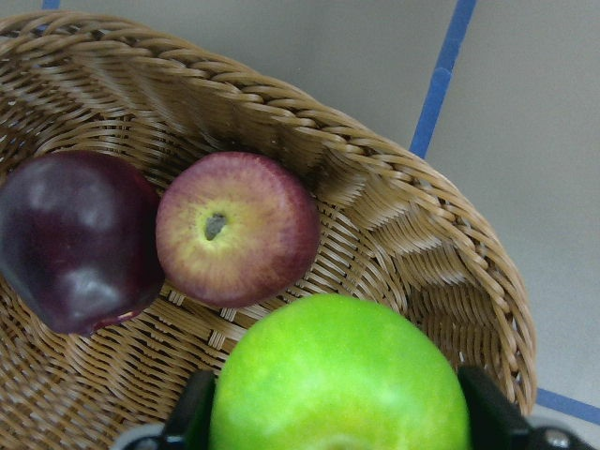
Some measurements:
From the camera, how far is pixel 475,262? I need it in centimeters. Digits only.
18.3
For this photo, is pixel 468,262 or pixel 47,137 closer to the camera?
pixel 468,262
Is it pixel 363,378 or pixel 78,183 that's farther from the camera?
pixel 78,183
What's the range from the camera to pixel 119,252? I need it in centimeters. Digits only.
18.6
Camera-to-pixel 524,367 range? I need it in centimeters. Digits only.
19.0
